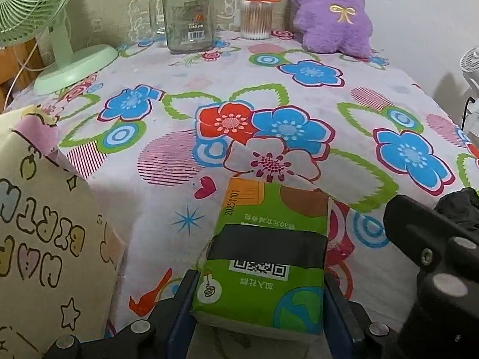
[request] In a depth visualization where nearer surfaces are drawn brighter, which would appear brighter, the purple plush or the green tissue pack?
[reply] the green tissue pack
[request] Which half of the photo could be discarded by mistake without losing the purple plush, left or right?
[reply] left
